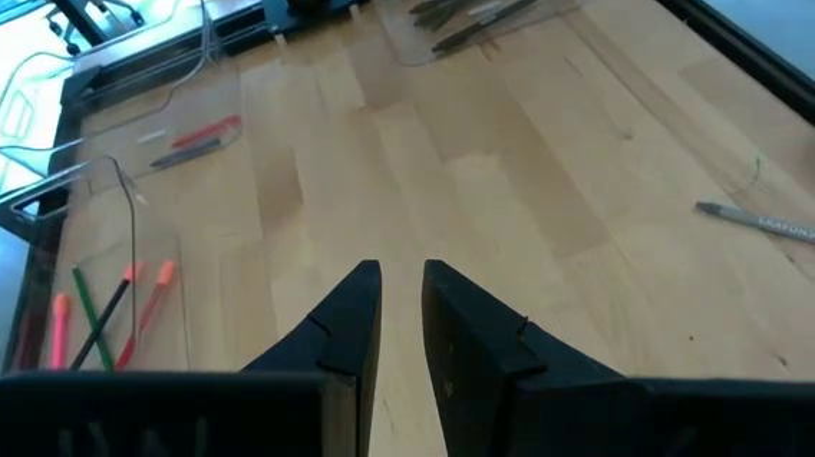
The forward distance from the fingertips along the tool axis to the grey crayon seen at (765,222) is 21.7 cm.
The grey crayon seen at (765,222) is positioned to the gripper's right.
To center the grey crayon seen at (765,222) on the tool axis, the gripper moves 28.7 cm to the right and 7.3 cm down.
